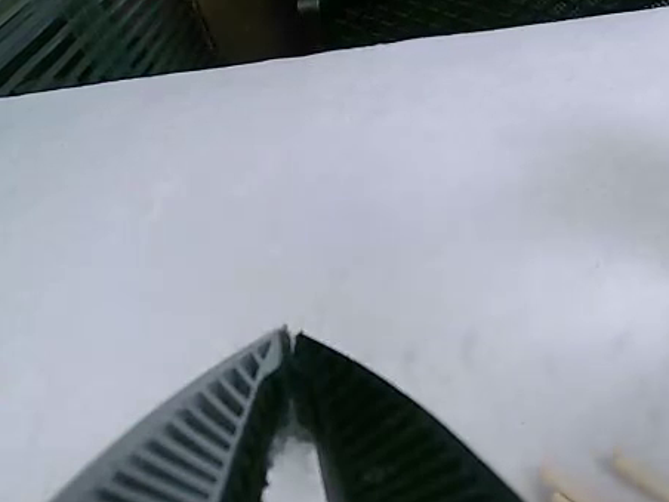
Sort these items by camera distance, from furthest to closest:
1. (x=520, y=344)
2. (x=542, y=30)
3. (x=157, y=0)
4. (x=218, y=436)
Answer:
1. (x=157, y=0)
2. (x=542, y=30)
3. (x=520, y=344)
4. (x=218, y=436)

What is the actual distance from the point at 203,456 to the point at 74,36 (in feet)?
3.093

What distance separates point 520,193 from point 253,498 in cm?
25.2

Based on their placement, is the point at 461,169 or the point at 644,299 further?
the point at 461,169

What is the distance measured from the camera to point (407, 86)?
0.422 meters

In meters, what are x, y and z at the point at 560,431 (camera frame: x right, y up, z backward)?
(0.076, -0.061, -0.229)

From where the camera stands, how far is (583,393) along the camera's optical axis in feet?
0.779

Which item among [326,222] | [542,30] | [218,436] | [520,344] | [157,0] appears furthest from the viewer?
[157,0]

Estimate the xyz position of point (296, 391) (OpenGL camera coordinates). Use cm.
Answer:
(-0.7, -2.6, -12.6)

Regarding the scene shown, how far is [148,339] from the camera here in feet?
1.011

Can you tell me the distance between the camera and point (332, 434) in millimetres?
106

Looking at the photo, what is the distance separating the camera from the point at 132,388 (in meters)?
0.288

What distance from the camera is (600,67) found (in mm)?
386

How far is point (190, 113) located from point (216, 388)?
14.94 inches

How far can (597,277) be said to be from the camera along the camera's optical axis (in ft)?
0.898

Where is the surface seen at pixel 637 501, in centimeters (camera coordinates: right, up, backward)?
(9.1, -7.5, -20.7)

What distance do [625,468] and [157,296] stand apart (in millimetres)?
216

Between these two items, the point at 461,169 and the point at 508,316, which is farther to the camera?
the point at 461,169

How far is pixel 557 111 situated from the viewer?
0.364 m

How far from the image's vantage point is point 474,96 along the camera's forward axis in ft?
1.297

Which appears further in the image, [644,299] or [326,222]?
[326,222]

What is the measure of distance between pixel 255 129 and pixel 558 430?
274 mm

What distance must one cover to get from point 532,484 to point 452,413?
0.119 ft
